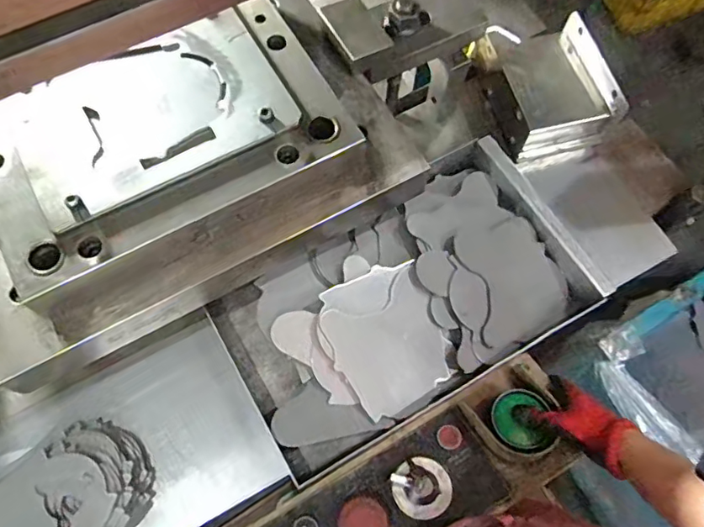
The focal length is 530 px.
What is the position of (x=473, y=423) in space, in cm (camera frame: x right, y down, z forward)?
(14.9, 19.7, 65.0)

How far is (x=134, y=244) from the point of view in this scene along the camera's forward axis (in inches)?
17.69

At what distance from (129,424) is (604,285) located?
1.796 ft

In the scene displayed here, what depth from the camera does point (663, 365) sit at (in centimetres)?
108.7

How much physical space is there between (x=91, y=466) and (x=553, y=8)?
2.463 metres

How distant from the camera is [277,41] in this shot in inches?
20.87

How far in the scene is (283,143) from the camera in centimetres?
48.1

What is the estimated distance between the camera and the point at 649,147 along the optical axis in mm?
739

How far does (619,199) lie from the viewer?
2.427 ft

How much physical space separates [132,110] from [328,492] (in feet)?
1.539

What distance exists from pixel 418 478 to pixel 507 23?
0.688 meters

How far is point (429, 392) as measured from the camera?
0.564 metres

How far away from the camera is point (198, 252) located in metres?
0.487

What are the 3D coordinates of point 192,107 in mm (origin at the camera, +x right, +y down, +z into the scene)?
(-148, -144, 497)

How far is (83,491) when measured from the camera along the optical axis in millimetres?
505

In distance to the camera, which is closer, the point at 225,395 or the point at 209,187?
the point at 209,187

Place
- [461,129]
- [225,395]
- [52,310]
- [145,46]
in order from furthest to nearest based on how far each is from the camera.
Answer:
[461,129] → [225,395] → [145,46] → [52,310]

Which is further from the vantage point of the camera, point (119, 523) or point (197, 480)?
point (197, 480)

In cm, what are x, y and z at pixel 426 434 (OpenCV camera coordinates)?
(9.0, 21.1, 64.6)

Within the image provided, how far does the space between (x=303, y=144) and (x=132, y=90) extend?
0.169m

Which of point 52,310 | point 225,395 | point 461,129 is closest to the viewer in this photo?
point 52,310

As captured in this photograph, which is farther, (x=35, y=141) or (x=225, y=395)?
(x=225, y=395)

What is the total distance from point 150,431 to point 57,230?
0.253 metres
